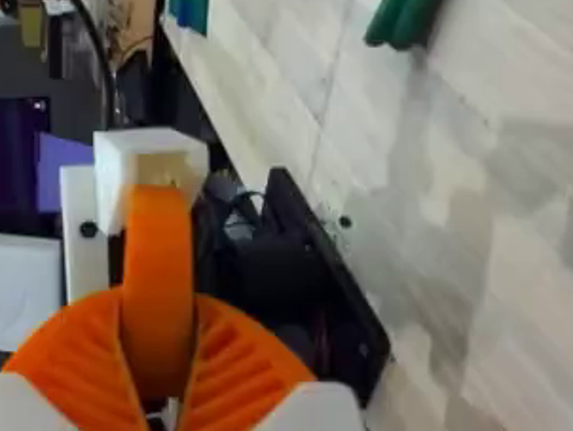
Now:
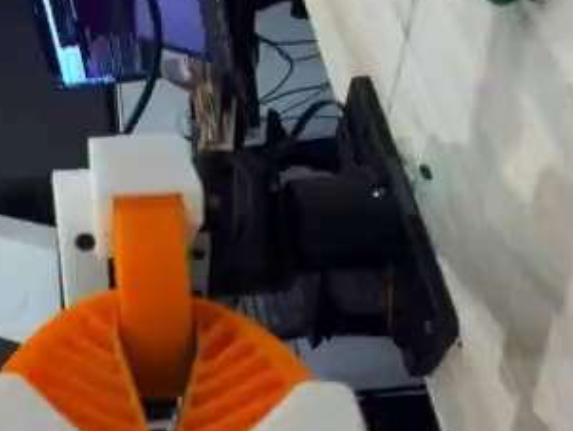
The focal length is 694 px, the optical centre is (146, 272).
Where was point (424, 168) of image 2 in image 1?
[343, 219]
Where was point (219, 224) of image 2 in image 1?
hidden
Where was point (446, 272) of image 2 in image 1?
[373, 303]
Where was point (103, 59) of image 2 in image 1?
hidden
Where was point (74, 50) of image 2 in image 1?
out of view
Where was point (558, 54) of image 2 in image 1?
[453, 82]
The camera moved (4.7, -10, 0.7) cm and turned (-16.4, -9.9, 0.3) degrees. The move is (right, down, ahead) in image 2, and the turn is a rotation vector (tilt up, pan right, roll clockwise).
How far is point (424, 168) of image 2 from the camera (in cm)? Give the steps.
In image 1: (343, 219)
Lens distortion: small
Without the rotation = (343, 219) rotated by (16.4, 9.9, -0.3) degrees = (500, -5)
Disparity in y = -5 - 168 = -173 px
Pixels from centre = -5 - 272 = -277 px
Depth = (focal length * move down - pixels from centre * move ahead) / disparity = (694 * (-10) - (-277) * 0.7) / (-173) = (-6940 - (-193.9)) / (-173) = -6746.1 / (-173) = 39.0 cm
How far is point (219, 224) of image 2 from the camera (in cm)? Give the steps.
In image 1: hidden, so can't triangulate
Depth ~ 37.8 cm
